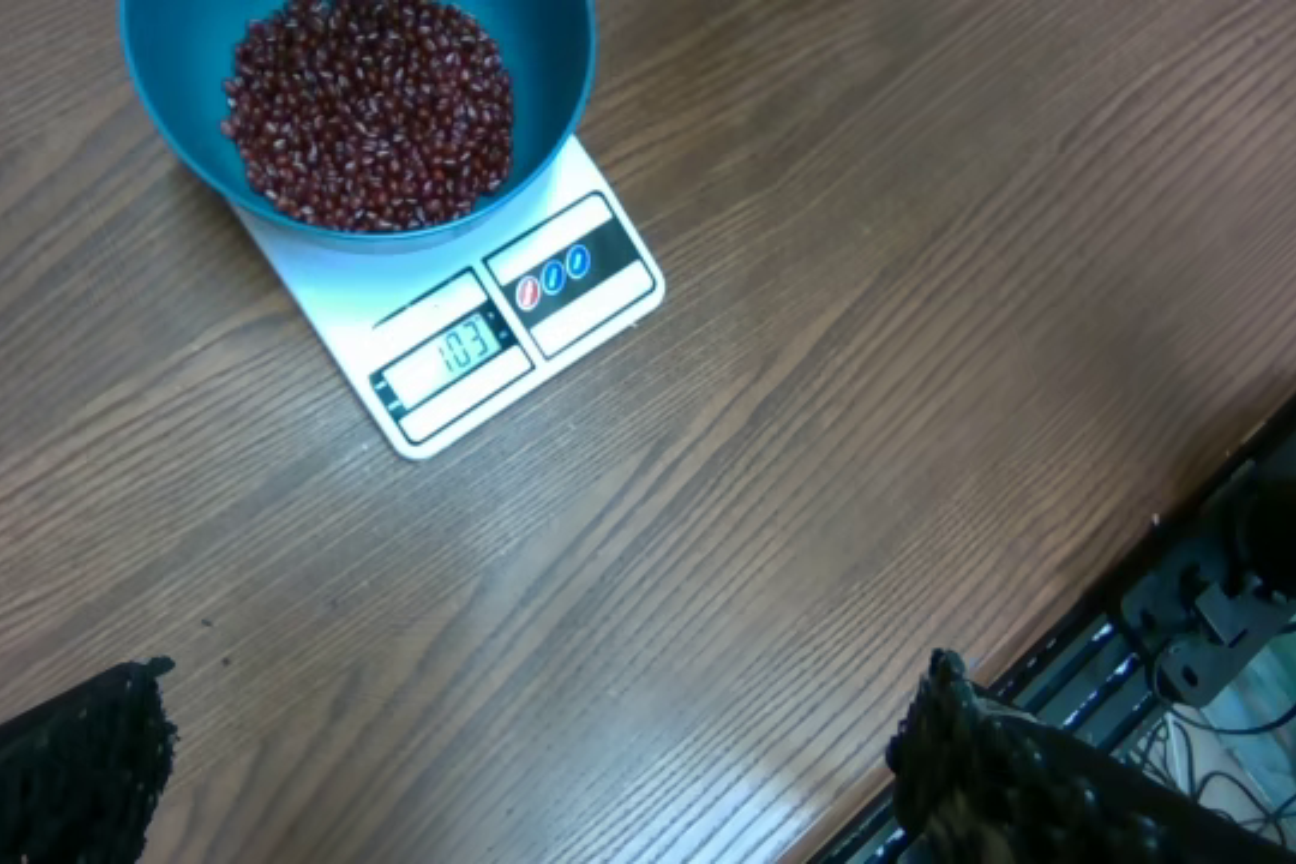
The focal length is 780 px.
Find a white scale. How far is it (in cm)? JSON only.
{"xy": [454, 322], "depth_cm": 35.7}
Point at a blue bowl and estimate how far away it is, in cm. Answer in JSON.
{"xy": [181, 34], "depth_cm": 29.7}
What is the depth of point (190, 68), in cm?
30.4
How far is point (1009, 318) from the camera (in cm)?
42.8
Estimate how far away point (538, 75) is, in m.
0.336
